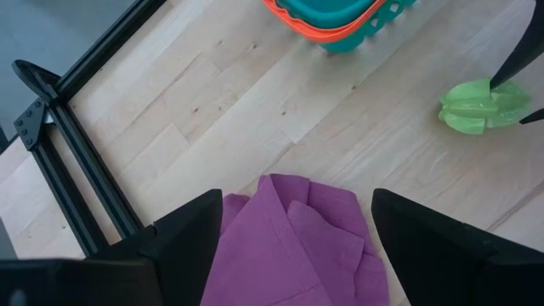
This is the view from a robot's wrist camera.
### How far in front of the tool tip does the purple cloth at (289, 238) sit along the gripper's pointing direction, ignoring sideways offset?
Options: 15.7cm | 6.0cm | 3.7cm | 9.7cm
9.7cm

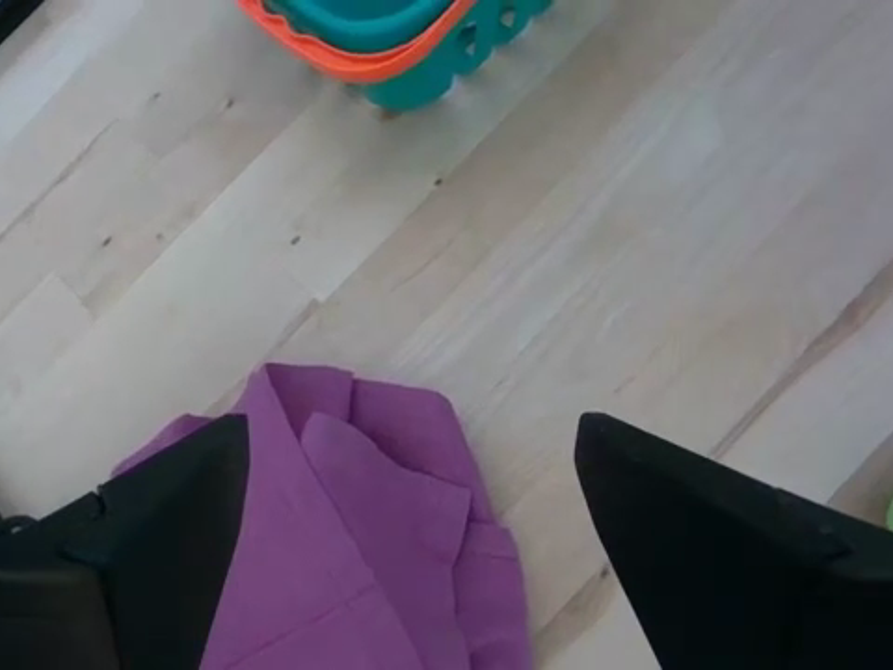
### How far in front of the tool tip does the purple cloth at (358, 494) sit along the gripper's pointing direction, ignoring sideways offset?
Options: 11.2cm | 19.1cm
11.2cm

